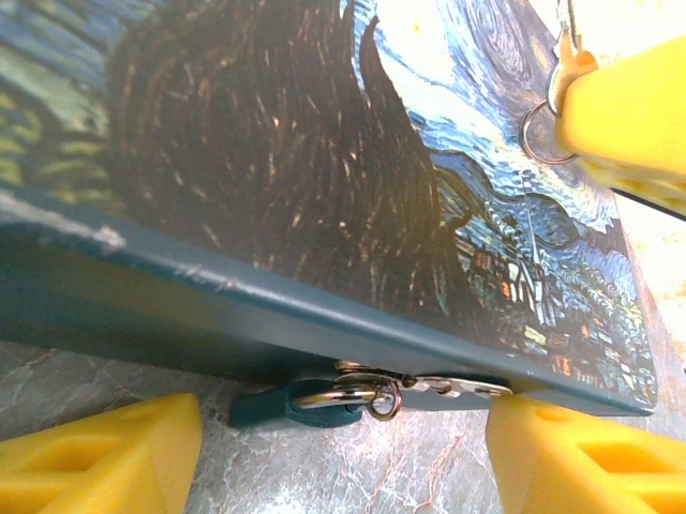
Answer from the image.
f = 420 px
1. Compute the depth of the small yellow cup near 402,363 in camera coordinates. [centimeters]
Not visible.
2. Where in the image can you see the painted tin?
268,162
